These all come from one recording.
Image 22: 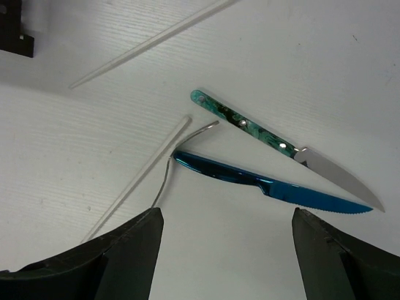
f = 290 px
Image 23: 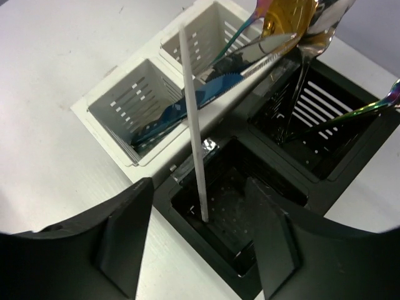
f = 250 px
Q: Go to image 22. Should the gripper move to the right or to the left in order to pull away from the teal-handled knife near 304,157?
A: Left
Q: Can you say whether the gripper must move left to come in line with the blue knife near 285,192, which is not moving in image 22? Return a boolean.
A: False
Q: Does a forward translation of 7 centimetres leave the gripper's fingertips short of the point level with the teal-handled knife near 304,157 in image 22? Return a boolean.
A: True
